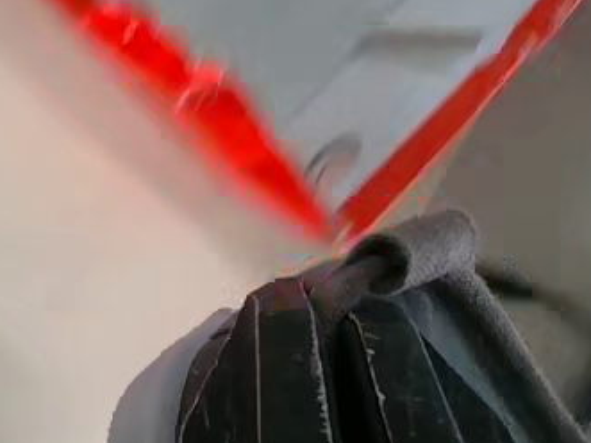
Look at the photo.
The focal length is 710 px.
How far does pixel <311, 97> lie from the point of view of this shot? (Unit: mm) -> 254 mm
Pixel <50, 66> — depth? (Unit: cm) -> 21.5 cm
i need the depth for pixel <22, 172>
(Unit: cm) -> 21.6 cm
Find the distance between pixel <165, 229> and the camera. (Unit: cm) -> 23.8 cm
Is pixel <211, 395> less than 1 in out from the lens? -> No
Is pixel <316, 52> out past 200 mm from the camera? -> Yes
